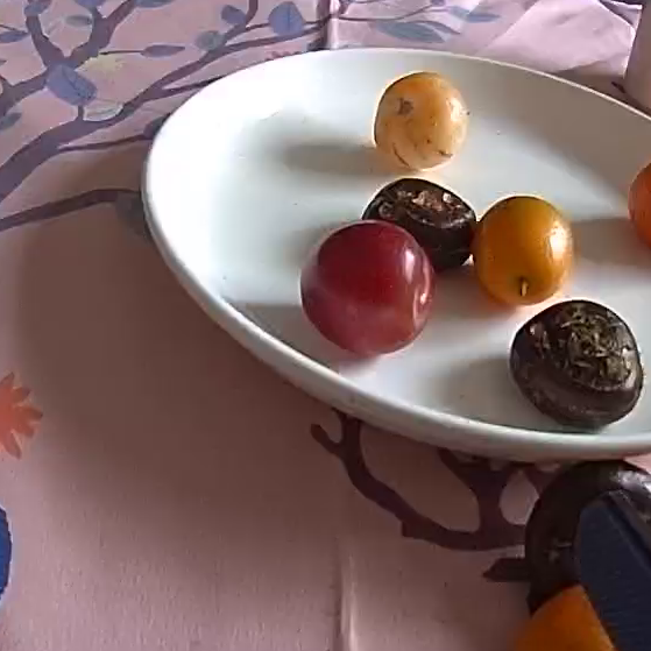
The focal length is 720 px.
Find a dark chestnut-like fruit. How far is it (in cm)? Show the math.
Location: (433, 214)
Opposite edges: (384, 187), (470, 250)
Apparent size = sqrt((470 - 384)^2 + (250 - 187)^2) = 107 px
Physical size ≈ 3.9 cm
Distance = focal length * physical size / apparent size = 720 * 3.9 / 107 = 26.2 cm
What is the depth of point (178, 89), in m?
0.38
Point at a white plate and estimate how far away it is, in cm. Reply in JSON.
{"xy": [266, 161], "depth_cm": 30.1}
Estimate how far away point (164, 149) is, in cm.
25.9
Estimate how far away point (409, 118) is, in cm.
30.1
